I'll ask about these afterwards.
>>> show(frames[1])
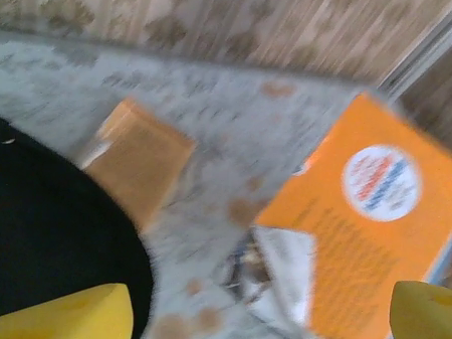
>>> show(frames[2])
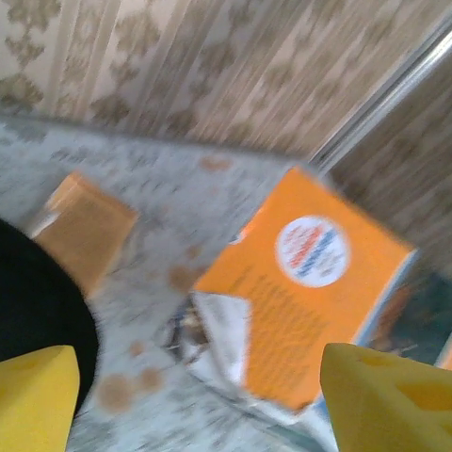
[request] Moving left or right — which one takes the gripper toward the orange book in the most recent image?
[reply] right
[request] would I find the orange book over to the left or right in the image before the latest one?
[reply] right
